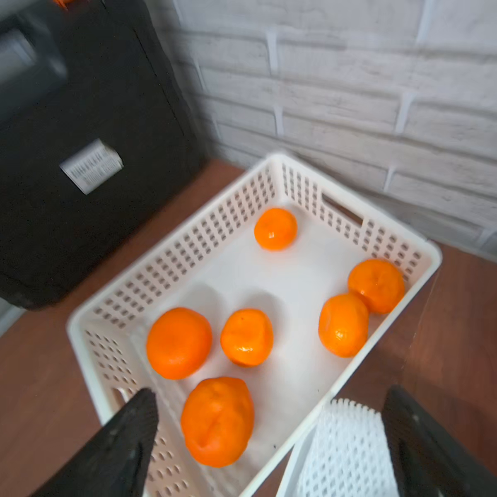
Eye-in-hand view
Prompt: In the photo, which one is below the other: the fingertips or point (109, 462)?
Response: point (109, 462)

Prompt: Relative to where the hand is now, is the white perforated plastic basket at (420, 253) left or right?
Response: right

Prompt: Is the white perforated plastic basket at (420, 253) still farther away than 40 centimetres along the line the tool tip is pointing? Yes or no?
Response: no

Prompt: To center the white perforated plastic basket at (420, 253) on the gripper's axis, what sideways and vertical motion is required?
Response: 15.7 centimetres right, 5.4 centimetres down

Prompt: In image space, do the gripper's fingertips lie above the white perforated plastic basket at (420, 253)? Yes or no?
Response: no

